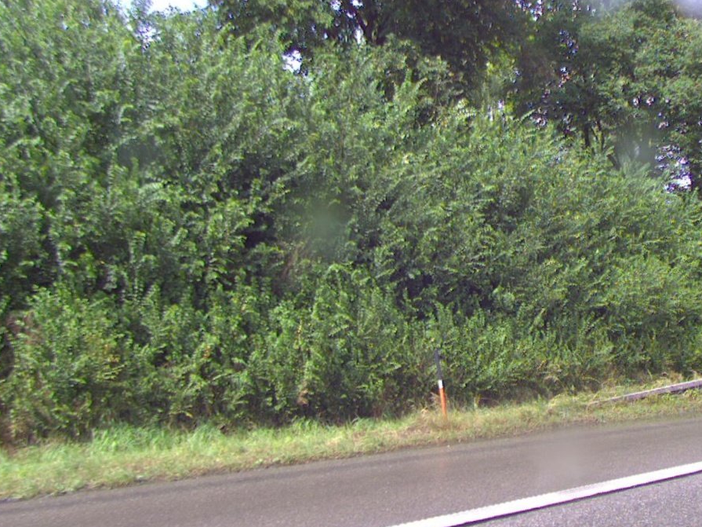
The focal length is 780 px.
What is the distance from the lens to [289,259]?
42.8 feet

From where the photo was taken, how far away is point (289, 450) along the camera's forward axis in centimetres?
864

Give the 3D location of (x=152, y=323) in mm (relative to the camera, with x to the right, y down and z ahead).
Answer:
(-2697, 795, 10839)

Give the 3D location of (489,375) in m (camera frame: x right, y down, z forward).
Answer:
(2.64, 2.04, 14.53)

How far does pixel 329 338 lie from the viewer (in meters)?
12.2

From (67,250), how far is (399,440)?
4.98 m

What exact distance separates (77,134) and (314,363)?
16.8 ft

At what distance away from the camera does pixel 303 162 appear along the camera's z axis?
14.6 meters

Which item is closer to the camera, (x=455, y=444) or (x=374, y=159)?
(x=455, y=444)

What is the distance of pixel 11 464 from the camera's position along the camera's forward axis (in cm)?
874

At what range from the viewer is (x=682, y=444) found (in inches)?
367

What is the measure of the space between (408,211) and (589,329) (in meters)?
5.74

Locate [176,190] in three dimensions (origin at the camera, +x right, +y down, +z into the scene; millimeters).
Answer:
(-2487, -994, 11521)

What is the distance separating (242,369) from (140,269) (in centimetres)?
200

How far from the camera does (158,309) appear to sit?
455 inches

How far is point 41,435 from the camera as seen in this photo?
9918 millimetres

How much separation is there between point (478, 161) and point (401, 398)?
5627 mm

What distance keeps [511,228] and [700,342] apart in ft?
21.2

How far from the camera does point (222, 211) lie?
12196mm

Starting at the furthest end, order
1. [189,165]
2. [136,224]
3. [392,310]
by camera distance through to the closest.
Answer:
[392,310] → [189,165] → [136,224]

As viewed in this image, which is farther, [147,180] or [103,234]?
[147,180]

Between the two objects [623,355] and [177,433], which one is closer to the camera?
[177,433]

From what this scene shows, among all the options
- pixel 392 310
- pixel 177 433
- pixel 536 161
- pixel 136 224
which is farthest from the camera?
pixel 536 161
